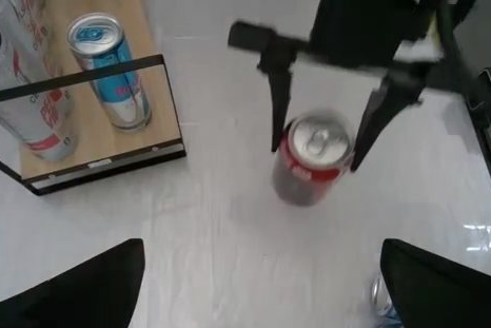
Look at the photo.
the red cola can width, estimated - 2.3 in
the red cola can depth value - 11.1 in
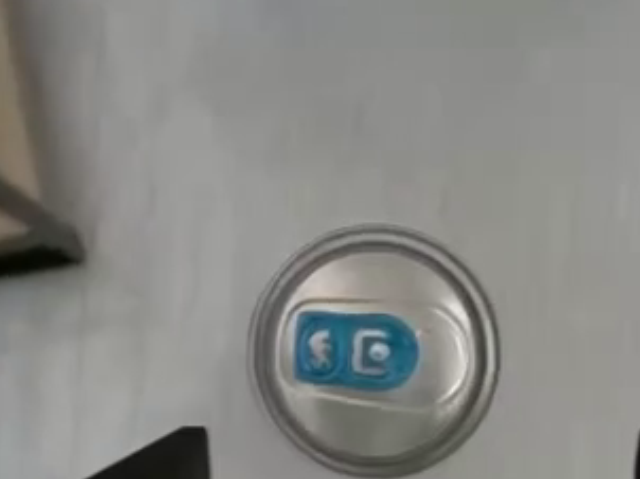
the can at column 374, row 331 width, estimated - 4.0 in
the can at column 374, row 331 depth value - 10.7 in
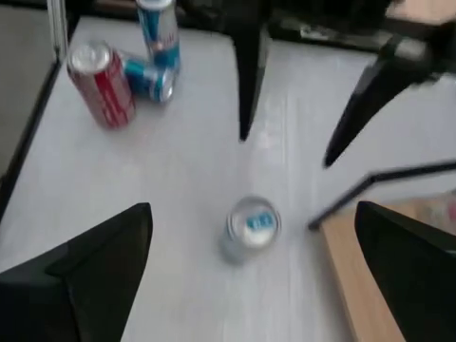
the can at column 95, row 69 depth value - 14.2 in
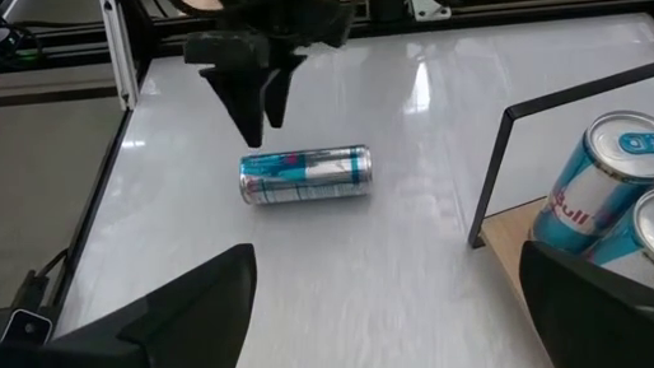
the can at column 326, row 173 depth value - 16.2 in
